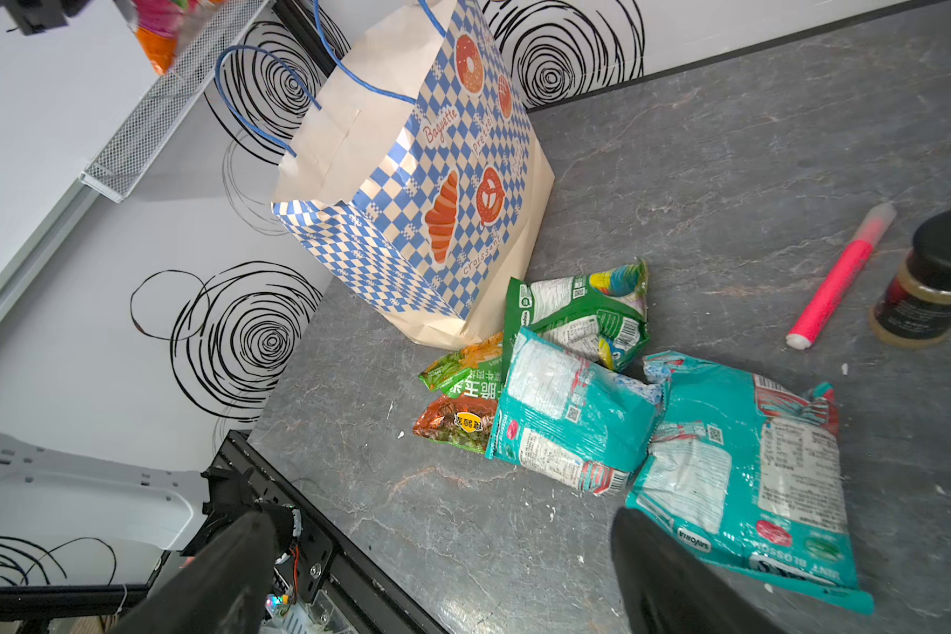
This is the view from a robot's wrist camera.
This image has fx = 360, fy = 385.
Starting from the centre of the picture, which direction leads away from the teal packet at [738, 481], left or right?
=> left
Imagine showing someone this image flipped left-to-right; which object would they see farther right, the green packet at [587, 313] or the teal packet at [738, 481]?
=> the green packet
